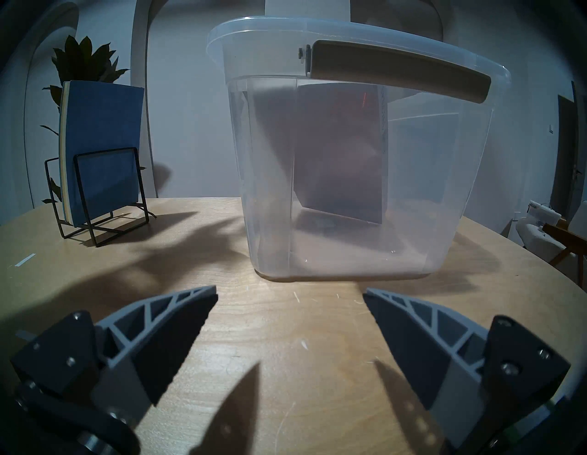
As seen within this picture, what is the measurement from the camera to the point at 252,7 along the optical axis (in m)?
1.18

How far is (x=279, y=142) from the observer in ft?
0.57

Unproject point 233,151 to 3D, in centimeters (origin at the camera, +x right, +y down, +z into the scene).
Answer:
(-38.5, -50.8, 148.9)

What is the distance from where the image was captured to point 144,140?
135.3 centimetres

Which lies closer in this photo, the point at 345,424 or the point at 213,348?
the point at 345,424

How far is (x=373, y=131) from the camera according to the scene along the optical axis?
0.17m

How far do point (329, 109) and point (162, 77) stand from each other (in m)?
1.67

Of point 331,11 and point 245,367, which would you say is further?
point 331,11

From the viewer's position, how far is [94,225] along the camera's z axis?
1.272ft

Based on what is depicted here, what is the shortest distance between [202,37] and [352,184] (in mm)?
1673

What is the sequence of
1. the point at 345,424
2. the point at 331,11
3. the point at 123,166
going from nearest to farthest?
the point at 345,424, the point at 123,166, the point at 331,11

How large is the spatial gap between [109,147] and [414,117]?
0.41 metres

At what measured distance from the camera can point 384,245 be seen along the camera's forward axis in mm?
222

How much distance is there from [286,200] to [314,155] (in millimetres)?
45

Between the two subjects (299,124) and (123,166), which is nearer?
(299,124)

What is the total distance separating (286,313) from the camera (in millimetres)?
194

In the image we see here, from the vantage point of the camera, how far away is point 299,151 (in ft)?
0.58

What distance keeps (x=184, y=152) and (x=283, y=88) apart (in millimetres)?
1549

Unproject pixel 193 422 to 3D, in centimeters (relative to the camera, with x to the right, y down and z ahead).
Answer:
(-5.4, 11.0, 10.5)

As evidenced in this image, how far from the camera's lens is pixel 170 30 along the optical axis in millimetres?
1178

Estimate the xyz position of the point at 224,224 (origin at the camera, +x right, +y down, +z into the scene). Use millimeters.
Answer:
(-119, -3, 398)

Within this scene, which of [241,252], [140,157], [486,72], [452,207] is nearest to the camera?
[486,72]

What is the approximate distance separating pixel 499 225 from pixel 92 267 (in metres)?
2.57
